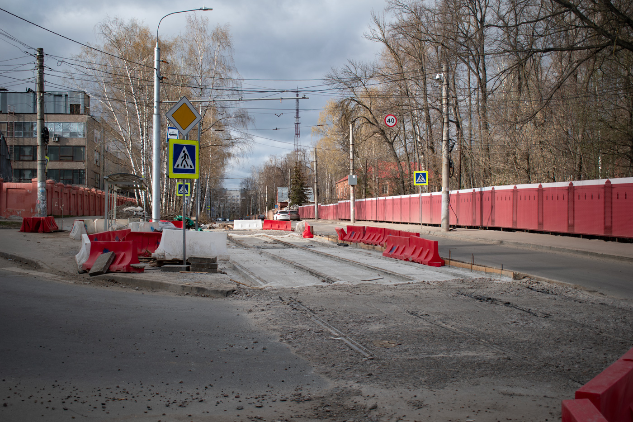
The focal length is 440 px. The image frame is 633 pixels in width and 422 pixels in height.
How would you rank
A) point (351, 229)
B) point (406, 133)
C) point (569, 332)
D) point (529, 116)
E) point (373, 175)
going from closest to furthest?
1. point (569, 332)
2. point (529, 116)
3. point (351, 229)
4. point (406, 133)
5. point (373, 175)

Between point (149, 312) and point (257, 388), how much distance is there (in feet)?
9.82

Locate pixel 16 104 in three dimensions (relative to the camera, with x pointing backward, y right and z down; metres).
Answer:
(-65.25, -44.44, -15.83)

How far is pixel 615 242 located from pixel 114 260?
55.6 feet

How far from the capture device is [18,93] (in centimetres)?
6506

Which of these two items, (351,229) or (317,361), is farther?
(351,229)

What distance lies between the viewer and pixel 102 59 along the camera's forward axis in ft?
106

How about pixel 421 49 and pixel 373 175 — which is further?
pixel 373 175

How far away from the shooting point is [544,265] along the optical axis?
1159 cm

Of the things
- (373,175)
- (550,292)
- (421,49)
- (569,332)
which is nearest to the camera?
(569,332)

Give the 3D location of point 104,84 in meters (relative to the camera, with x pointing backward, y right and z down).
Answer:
(-32.19, -15.54, -9.27)

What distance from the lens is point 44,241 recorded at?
54.3 ft

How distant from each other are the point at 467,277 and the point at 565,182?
12.2m

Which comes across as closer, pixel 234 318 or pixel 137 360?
pixel 137 360

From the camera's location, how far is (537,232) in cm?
2094

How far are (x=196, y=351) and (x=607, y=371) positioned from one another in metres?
3.60

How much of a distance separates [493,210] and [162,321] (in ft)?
70.3

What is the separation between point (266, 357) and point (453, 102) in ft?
86.3

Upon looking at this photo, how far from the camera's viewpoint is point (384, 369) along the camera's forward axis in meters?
4.14

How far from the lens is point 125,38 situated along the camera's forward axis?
3200cm

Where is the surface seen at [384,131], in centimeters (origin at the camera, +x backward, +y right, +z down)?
(-4225, 649, -764)

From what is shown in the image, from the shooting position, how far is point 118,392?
3.51 meters

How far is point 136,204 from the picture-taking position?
50.8 meters
